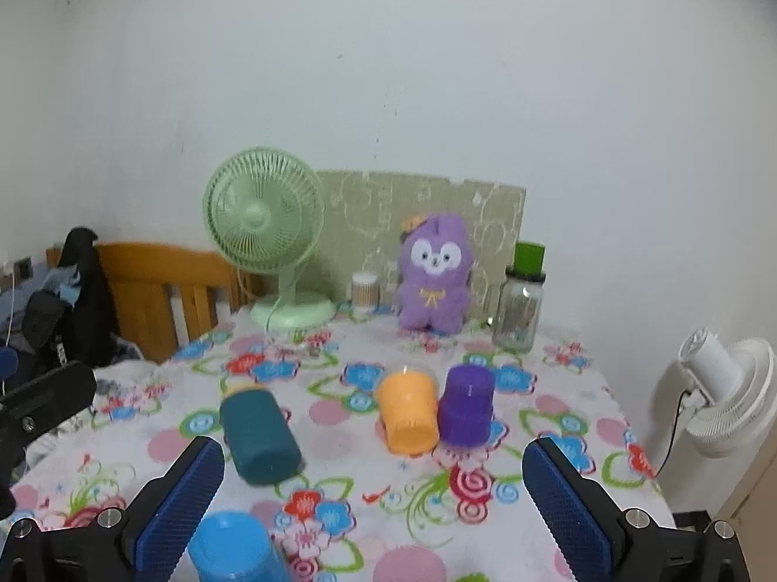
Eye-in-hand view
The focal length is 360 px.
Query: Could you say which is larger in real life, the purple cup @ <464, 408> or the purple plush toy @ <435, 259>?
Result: The purple plush toy.
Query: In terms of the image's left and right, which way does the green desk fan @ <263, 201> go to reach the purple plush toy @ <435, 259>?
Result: Right.
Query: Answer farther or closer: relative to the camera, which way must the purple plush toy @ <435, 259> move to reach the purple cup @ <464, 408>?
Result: Closer.
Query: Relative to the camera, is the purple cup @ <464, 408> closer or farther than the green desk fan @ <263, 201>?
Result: Closer.
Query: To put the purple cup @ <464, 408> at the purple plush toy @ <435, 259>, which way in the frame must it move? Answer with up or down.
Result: Up.
